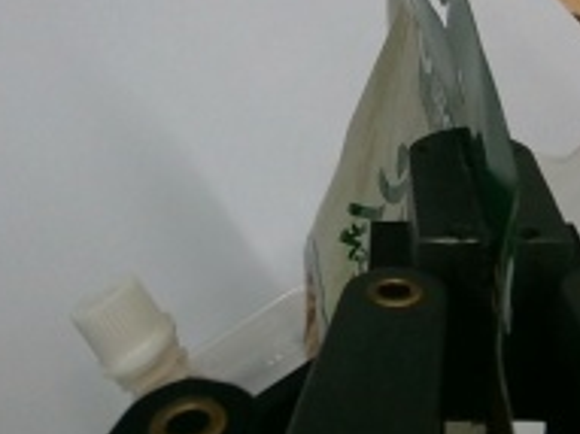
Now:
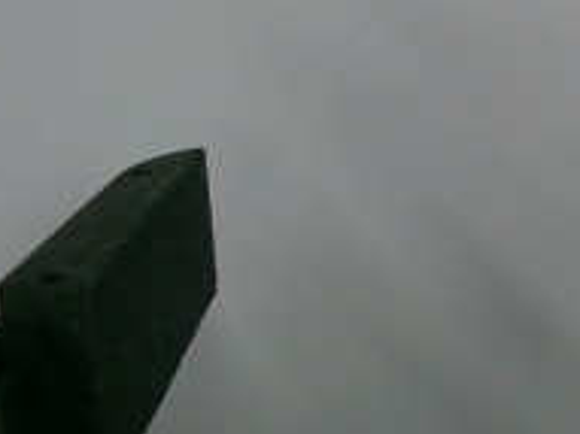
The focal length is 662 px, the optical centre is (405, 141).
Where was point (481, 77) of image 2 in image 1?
[88, 102]
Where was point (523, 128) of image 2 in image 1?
[96, 127]
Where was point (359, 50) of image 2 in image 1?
[36, 83]
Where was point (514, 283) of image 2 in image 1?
[55, 186]
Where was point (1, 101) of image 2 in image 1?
out of view
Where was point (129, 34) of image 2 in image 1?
out of view
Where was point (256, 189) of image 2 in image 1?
out of view
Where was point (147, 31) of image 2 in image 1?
out of view
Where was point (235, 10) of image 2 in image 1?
out of view
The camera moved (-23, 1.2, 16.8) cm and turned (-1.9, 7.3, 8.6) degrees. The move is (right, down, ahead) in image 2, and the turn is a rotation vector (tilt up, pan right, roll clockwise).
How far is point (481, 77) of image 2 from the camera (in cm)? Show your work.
Same point in image 1: (88, 102)
Lens distortion: small
Without the rotation = (88, 102) rotated by (1.9, -7.3, -8.6) degrees = (-28, 134)
Parallax in x = -28 - 481 = -509 px
Pixels from centre = -28 - 405 = -433 px
Depth = (focal length × move right - pixels from centre × move ahead) / parallax = (662 × (-23) - (-433) × 16.8) / (-509) = (-15226 - (-7274.4)) / (-509) = -7951.6 / (-509) = 15.6 cm
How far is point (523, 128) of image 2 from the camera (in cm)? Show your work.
Same point in image 1: (96, 127)
Lens distortion: small
Without the rotation = (96, 127) rotated by (1.9, -7.3, -8.6) degrees = (-14, 160)
Parallax in x = -14 - 523 = -537 px
Pixels from centre = -14 - 405 = -419 px
Depth = (focal length × move right - pixels from centre × move ahead) / parallax = (662 × (-23) - (-419) × 16.8) / (-537) = (-15226 - (-7039.2)) / (-537) = -8186.8 / (-537) = 15.2 cm
